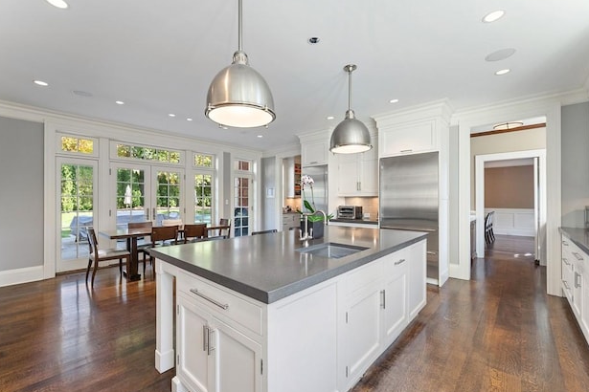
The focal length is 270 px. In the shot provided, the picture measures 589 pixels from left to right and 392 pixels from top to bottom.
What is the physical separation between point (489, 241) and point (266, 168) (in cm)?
626

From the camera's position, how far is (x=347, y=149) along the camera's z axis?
9.27 ft

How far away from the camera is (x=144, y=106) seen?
13.0ft

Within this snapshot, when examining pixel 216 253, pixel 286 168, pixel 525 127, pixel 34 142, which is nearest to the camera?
pixel 216 253

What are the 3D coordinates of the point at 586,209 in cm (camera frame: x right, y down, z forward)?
(341, 16, 319)

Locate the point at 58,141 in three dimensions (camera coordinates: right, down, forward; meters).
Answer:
(-3.87, -0.91, 4.41)

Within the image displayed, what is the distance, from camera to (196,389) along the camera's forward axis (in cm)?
155

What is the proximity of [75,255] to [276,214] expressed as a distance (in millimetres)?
4232

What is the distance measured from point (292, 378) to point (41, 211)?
16.3ft

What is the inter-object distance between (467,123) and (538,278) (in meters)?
2.61

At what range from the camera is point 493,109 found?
12.8ft

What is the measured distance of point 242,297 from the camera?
4.05 ft

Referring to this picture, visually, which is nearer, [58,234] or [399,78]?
[399,78]

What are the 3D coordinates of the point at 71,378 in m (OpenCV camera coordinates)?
(-1.57, 1.28, 1.89)

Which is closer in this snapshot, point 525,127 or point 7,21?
point 7,21

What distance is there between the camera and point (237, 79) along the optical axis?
1465 millimetres

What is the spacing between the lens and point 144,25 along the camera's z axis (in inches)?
81.7

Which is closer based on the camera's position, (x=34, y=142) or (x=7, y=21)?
(x=7, y=21)

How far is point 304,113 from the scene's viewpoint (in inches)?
169

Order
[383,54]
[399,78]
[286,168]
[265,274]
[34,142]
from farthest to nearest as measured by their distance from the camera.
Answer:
1. [286,168]
2. [34,142]
3. [399,78]
4. [383,54]
5. [265,274]

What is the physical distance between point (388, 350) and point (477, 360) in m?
0.65

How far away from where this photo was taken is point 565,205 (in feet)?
11.3

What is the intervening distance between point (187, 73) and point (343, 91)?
6.02 feet
